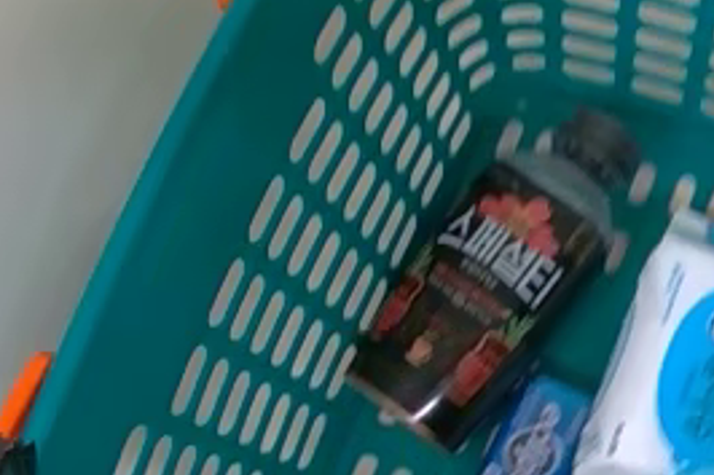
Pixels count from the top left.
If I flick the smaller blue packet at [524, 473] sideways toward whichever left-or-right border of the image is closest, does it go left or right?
right
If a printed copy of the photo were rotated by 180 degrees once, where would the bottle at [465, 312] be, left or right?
left
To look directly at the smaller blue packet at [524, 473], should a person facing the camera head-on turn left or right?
left
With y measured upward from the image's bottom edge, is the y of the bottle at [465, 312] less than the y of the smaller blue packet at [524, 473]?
no
